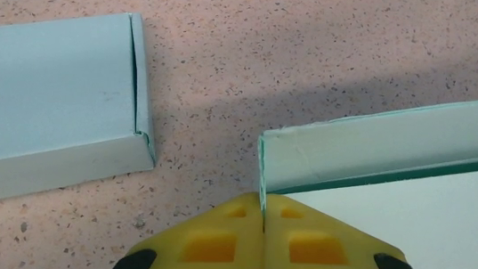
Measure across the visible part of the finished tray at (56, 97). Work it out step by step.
Actual size ≈ 10.9 cm
Edge pixels: (50, 21), (66, 185)
Apparent size = √((66 - 50)² + (185 - 21)²) = 165 px
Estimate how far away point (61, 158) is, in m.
0.187
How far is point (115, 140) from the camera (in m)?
0.187
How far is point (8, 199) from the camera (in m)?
0.203
